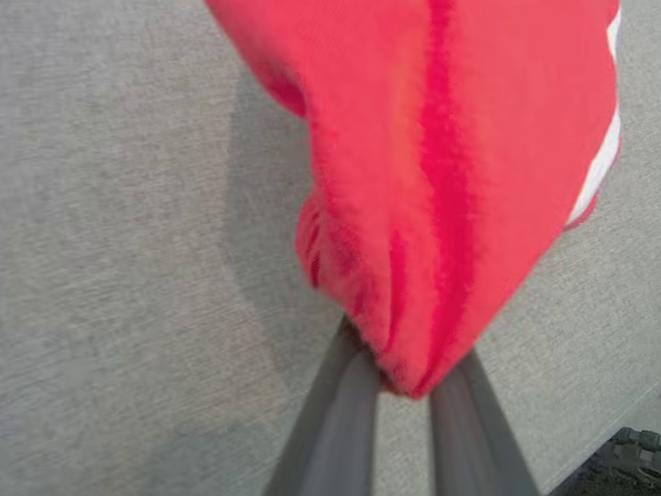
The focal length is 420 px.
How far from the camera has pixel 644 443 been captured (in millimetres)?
393

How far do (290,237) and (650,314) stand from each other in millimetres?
199

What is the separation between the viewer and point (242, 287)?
5.91 inches

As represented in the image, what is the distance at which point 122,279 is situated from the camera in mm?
142

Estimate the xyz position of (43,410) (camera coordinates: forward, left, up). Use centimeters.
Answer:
(12.9, 8.3, -4.7)

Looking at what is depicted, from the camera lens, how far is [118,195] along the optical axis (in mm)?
148

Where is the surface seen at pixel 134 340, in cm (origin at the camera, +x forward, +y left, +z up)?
(13.9, 6.1, -2.9)

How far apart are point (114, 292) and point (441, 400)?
0.371 ft

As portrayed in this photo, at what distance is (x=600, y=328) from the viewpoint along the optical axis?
190 millimetres

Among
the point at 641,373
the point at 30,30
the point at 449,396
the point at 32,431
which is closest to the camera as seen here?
the point at 449,396

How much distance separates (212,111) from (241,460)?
0.411ft

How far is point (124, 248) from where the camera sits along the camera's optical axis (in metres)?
0.14

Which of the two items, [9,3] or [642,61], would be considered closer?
[9,3]

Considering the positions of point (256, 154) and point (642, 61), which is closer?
point (256, 154)

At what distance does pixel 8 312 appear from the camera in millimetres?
132

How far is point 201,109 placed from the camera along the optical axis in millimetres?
163

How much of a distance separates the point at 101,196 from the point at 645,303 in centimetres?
25.8

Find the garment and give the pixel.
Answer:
[441,164]
